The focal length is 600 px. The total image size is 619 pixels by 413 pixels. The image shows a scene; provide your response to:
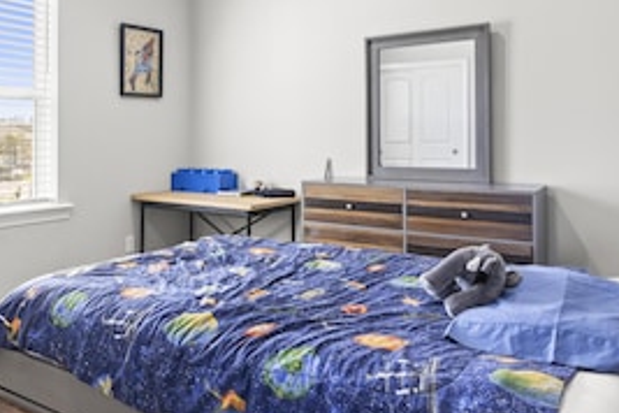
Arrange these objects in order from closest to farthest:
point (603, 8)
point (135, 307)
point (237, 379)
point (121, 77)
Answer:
point (237, 379), point (135, 307), point (603, 8), point (121, 77)

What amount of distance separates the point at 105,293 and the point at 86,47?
2619mm

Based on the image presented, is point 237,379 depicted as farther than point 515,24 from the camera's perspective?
No

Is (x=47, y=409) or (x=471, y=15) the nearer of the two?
(x=47, y=409)

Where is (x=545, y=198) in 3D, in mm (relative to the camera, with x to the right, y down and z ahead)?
(1312, -75, 3693)

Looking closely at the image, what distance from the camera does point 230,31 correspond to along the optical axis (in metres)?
4.79

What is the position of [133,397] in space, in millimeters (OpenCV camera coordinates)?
(-538, 561, 1780)

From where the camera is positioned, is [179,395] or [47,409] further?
[47,409]

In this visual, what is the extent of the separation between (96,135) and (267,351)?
3.08m

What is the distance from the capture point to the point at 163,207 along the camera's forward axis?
487 cm

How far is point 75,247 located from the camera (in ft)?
13.5

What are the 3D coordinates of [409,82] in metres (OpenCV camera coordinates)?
(0.63, -0.85, 4.06)

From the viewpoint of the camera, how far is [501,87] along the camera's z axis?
383 cm

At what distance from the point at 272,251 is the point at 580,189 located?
1.92 metres

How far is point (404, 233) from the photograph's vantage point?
3.73m

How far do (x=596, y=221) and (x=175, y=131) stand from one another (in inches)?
122

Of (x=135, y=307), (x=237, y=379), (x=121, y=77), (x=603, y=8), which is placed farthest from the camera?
(x=121, y=77)

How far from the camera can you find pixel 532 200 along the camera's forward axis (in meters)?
3.45

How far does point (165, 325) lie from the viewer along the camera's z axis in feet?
5.96

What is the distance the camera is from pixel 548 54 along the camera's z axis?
368 cm

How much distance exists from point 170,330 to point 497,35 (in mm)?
2916

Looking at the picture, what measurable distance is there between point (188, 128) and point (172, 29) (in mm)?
870

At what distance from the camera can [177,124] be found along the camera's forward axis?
4.93 meters
